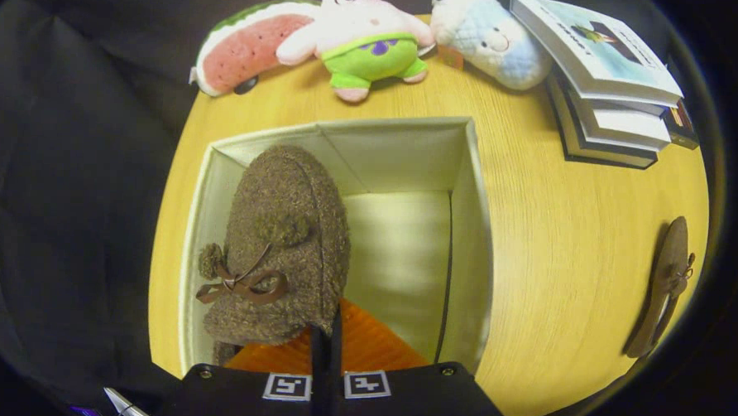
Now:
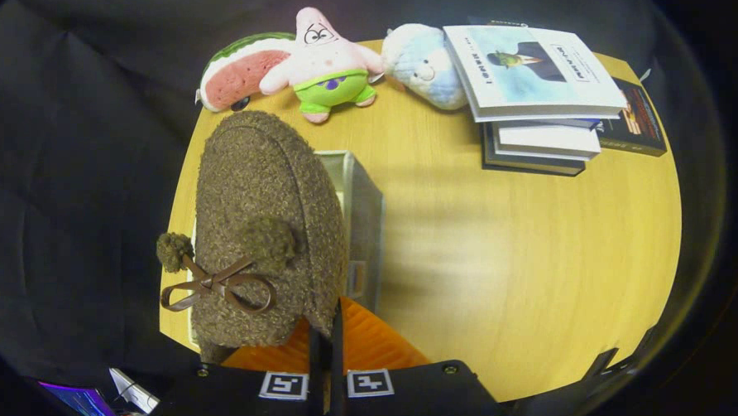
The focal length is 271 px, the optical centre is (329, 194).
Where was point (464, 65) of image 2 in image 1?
[555, 32]
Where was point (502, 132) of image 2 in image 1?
[597, 114]
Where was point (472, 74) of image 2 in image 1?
[568, 42]
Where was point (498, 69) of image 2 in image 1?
[588, 42]
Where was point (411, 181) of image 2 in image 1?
[485, 173]
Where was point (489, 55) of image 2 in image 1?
[573, 27]
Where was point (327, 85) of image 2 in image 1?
[373, 50]
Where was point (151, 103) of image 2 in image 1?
[141, 94]
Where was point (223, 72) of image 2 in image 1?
[227, 42]
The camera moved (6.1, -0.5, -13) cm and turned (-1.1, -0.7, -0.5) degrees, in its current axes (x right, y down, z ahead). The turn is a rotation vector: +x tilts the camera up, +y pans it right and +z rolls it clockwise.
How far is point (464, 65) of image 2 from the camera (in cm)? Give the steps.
Match in image 1: (555, 32)
Lens distortion: too large to triangulate
Estimated depth: about 26.8 cm
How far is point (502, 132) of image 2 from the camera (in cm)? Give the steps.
Match in image 1: (597, 114)
Lens distortion: too large to triangulate
Estimated depth: about 29.2 cm
